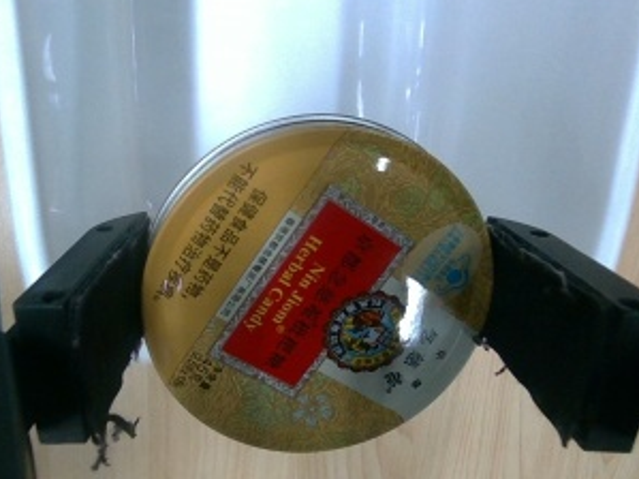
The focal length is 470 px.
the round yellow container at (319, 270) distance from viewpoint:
84 mm
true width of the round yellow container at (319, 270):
66 mm
